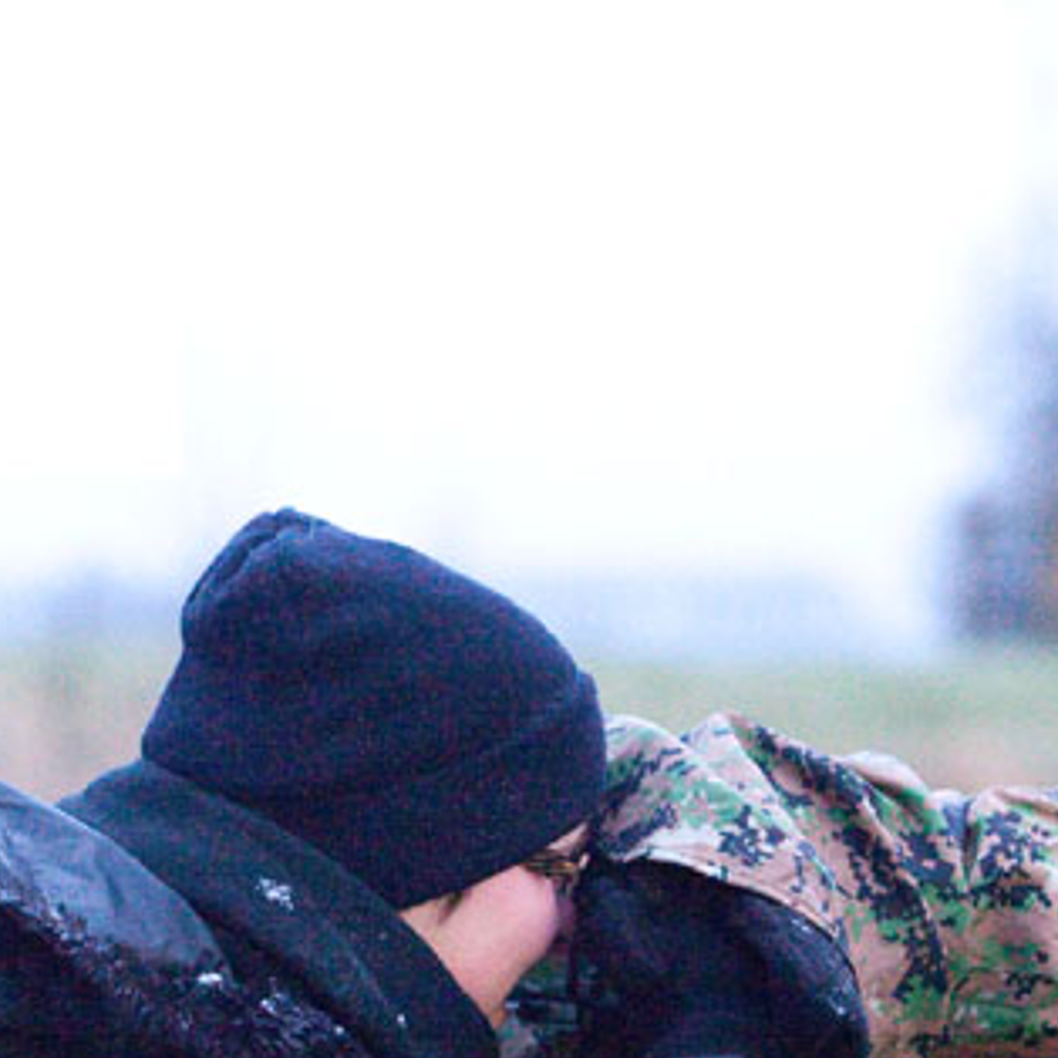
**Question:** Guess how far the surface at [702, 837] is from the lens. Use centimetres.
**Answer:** approx. 198.2 centimetres

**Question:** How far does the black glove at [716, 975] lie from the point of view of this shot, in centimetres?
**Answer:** approx. 198.4 centimetres

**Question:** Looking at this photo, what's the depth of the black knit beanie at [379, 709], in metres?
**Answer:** approx. 1.927 metres

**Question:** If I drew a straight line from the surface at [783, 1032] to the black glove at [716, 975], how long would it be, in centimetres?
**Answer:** approx. 4.6 centimetres

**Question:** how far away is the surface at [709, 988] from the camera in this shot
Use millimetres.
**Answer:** approx. 1987 millimetres

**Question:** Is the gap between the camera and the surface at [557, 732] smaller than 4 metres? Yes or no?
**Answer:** yes

